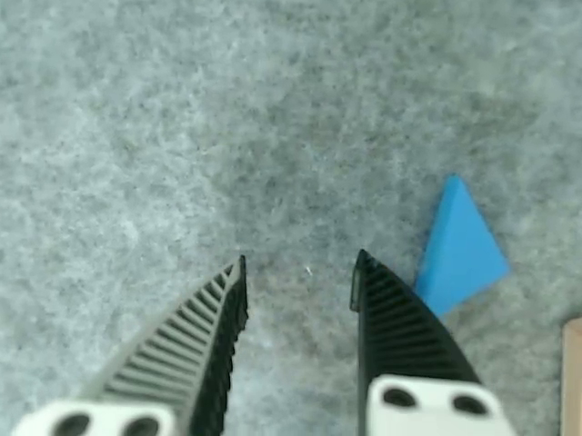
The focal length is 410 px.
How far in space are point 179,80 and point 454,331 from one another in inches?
4.61

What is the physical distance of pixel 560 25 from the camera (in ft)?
0.368

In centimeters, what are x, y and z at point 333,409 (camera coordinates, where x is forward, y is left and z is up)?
(14.5, -1.5, -6.7)

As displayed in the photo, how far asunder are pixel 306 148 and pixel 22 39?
79mm

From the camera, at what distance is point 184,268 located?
0.412 ft

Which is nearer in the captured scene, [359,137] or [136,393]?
[136,393]

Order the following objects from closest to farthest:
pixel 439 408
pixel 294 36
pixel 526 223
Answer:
pixel 439 408
pixel 294 36
pixel 526 223

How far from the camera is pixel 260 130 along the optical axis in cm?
11.5

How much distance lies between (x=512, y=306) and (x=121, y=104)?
0.448ft

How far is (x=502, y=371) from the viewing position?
0.145 metres

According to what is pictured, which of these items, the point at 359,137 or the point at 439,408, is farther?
the point at 359,137

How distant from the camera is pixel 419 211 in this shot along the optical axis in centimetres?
12.6

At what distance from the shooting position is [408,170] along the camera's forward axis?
0.121 metres

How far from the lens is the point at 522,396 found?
0.149 metres

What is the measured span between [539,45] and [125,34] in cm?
11.2

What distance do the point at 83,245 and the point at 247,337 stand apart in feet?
0.189

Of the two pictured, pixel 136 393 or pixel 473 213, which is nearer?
pixel 136 393

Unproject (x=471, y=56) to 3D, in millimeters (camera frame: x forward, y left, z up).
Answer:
(113, -50, 44)

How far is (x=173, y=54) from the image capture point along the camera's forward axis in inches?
4.26

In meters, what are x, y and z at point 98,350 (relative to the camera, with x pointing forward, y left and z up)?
(0.132, 0.061, -0.042)

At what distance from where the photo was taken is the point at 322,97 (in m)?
0.114

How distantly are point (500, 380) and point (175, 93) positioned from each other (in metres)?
0.144

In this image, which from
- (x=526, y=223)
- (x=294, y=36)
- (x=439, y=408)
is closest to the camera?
(x=439, y=408)
